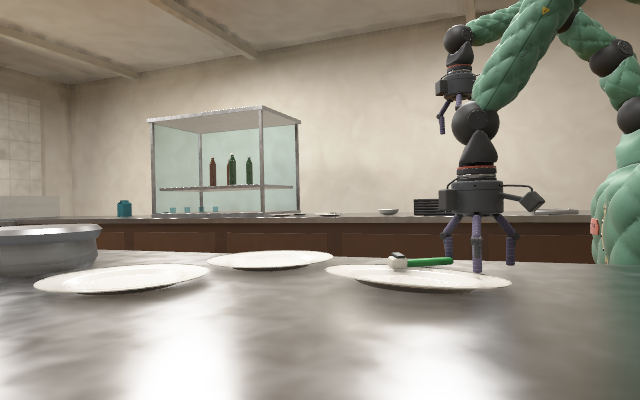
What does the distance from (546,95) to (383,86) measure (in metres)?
1.865

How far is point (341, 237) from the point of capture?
352.3 cm

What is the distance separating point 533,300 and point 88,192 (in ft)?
26.498

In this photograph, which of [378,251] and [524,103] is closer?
[378,251]

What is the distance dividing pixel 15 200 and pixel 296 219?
4291 mm

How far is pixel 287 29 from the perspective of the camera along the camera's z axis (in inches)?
210.24

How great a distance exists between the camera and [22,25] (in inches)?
198.63

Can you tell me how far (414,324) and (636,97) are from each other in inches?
43.49

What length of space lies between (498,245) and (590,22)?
213.6 cm

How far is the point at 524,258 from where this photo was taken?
300.8 centimetres

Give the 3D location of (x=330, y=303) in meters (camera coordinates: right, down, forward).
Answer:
(0.014, 0.133, 0.547)

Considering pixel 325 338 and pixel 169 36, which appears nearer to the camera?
pixel 325 338

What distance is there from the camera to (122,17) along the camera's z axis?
489.3cm

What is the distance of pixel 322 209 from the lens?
5.739 metres

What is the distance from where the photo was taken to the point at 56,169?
7256 millimetres

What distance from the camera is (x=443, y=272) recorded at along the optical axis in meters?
0.690

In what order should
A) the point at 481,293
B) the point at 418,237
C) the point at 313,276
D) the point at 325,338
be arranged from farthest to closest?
the point at 418,237 > the point at 313,276 > the point at 481,293 > the point at 325,338

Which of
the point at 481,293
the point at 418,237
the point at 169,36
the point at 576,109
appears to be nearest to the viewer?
the point at 481,293

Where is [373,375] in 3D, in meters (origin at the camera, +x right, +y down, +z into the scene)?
(0.040, 0.132, 0.320)

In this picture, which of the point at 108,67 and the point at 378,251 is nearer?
the point at 378,251

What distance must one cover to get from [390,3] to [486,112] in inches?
178.10

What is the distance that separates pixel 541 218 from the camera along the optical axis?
295.0 centimetres

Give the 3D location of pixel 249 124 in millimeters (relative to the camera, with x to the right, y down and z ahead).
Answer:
(-780, -835, 4701)
